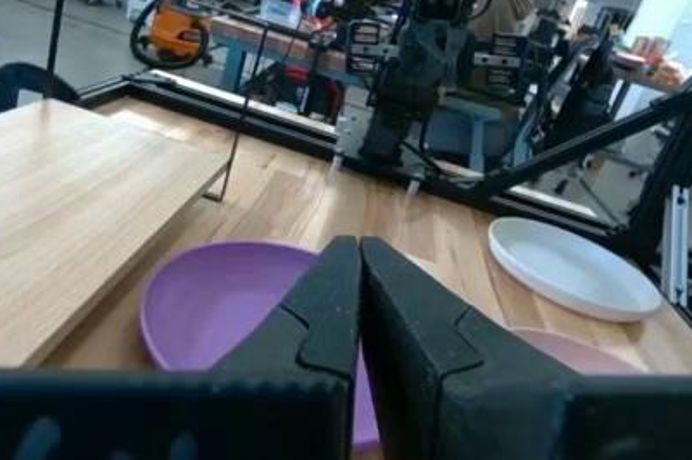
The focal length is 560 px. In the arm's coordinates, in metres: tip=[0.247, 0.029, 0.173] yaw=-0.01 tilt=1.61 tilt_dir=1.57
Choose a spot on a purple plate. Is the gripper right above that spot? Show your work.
Purple plate: at (214, 292)
Where the gripper would land: below the picture
Offset right in the picture ≈ -0.038 m
Offset up in the picture ≈ 0.258 m
Picture right, in the arm's axes = (cos(yaw), sin(yaw)) = (cos(-0.01), sin(-0.01)) = (1.000, -0.010)
Picture up, in the arm's axes = (-sin(yaw), cos(yaw)) = (0.010, 1.000)
Move = offset right × picture right + offset up × picture up = -0.038 × (1.000, -0.010) + 0.258 × (0.010, 1.000) = (-0.035, 0.258) m
New position = tip + move = (0.247, 0.029) + (-0.035, 0.258) = (0.212, 0.287) m
Length of the move = √((-0.035)² + 0.258²) = 0.260 m
Lined up (within 0.02 m)? 0.260 ≥ 0.02, so no
